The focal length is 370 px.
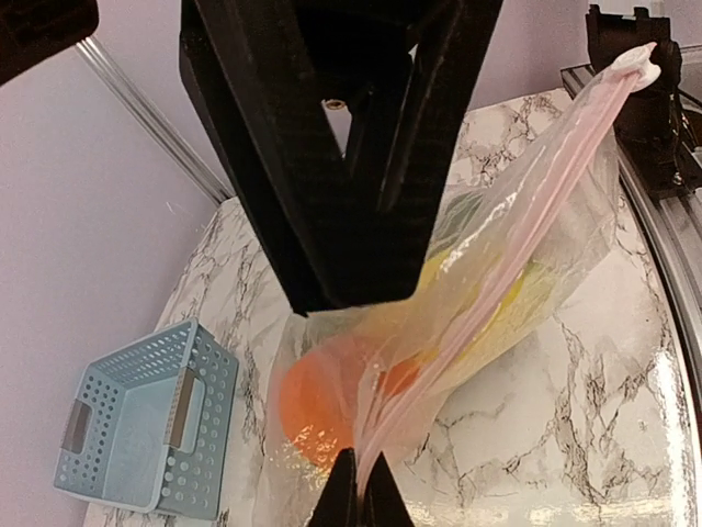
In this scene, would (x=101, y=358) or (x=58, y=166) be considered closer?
(x=101, y=358)

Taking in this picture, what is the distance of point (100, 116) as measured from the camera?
55.4cm

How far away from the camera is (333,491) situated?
0.070 m

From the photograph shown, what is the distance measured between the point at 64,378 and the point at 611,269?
71.0cm

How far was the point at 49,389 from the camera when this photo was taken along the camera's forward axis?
0.409 metres

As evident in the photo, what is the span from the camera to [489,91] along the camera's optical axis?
0.511 meters

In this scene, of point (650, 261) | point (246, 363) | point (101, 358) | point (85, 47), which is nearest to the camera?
point (650, 261)

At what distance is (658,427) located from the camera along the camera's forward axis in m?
0.171

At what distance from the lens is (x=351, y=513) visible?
0.213ft

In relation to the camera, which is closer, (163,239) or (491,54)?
(491,54)

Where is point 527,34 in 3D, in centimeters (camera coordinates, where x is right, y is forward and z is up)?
(24.8, 42.9, 34.6)

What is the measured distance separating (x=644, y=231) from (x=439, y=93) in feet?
1.009

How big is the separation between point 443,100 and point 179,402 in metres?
0.329

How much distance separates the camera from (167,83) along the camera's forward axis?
59.7 cm

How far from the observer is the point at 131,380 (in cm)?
48.0

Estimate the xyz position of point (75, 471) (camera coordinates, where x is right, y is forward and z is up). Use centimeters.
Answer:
(-39.8, 36.2, -28.2)

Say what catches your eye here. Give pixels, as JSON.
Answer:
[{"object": "zip strip", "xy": [531, 242]}]

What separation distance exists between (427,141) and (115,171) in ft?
2.345
